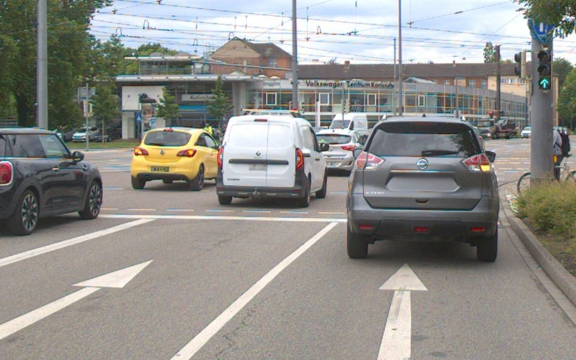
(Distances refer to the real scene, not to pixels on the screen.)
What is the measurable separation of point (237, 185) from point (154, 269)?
7.92m

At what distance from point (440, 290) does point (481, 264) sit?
2.02m

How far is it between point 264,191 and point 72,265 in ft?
25.0

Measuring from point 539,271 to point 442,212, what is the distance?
1.31 metres

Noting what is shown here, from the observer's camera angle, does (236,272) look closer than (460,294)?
No

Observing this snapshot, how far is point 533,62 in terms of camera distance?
64.2 ft

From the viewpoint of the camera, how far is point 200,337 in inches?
277

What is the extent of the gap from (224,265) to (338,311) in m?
2.89

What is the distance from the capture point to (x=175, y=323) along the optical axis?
760 cm

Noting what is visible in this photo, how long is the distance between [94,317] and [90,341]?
0.84 metres

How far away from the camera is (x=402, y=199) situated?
1036cm

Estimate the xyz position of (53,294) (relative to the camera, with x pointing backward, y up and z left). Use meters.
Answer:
(-8.91, -0.98, 2.11)

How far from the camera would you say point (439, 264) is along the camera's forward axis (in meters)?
11.0

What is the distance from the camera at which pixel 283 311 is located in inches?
322

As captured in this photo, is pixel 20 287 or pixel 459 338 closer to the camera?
pixel 459 338

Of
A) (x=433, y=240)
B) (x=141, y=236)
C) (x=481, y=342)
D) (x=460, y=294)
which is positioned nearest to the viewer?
(x=481, y=342)

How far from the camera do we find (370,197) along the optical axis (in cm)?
1043

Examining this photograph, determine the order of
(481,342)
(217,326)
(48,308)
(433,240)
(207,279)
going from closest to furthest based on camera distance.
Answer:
(481,342) → (217,326) → (48,308) → (207,279) → (433,240)

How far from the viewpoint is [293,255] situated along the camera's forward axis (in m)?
11.7

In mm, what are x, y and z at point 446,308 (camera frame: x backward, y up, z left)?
(-8122, -1063, -1373)

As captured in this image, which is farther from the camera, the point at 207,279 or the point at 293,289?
the point at 207,279

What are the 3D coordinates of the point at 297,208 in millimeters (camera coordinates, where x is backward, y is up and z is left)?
(-18702, -523, -205)

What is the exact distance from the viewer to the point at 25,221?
1348 cm
